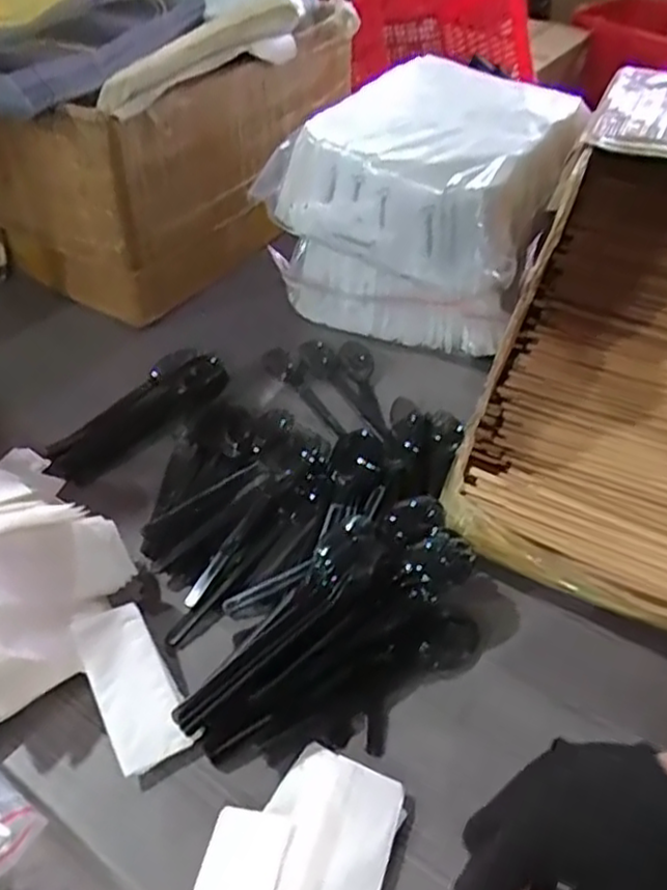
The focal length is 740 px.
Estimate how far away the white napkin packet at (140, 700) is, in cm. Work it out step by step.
Opposite edges: (92, 602), (154, 767)
True span ≈ 11.0 cm
Span in the image = √((154 − 92)² + (767 − 602)²) = 176 px
Distance = focal length × true span ÷ span in the image = 740 × 11.0 ÷ 176 = 46.2 cm
